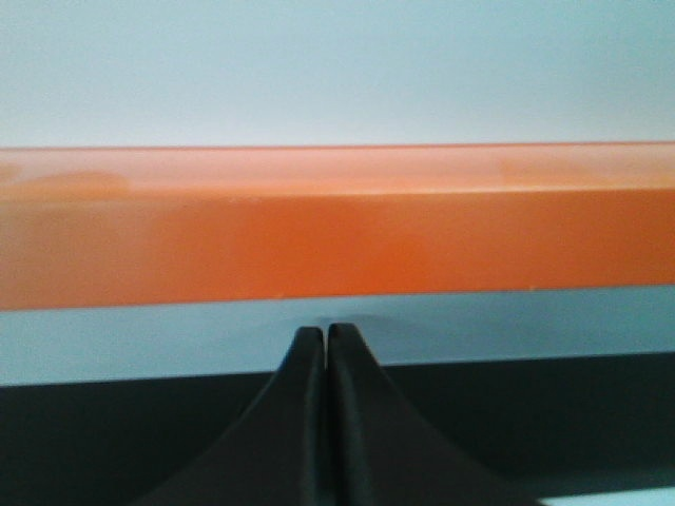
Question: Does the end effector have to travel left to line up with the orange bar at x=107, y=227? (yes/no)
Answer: Yes.

